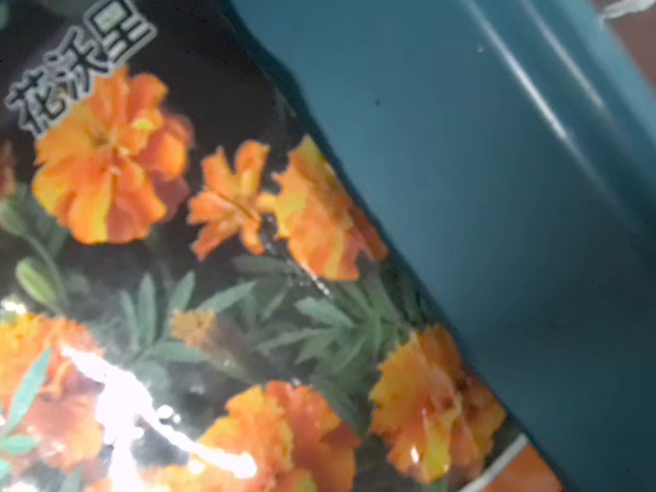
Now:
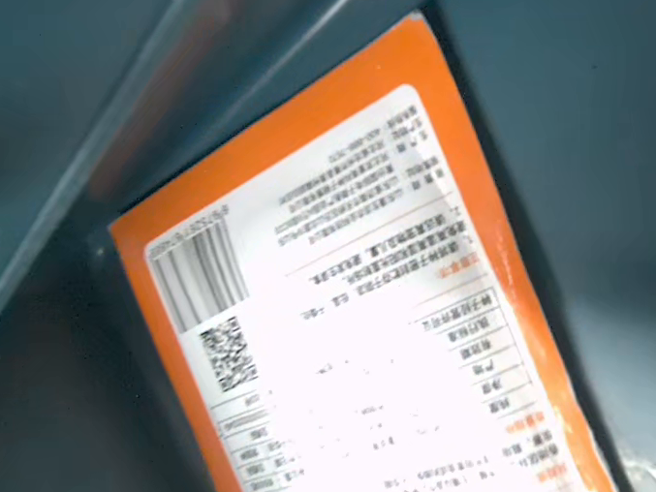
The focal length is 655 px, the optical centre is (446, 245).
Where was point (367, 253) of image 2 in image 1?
moved
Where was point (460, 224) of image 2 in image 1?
moved
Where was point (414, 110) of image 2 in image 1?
moved
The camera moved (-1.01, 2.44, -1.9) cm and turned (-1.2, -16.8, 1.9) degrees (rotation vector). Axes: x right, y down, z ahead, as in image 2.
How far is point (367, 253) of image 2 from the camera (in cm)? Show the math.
In image 1: it moved, so can't triangulate
Depth by eye ~ 15.3 cm
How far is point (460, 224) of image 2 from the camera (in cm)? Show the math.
In image 1: it moved, so can't triangulate
Depth by eye ~ 14.6 cm
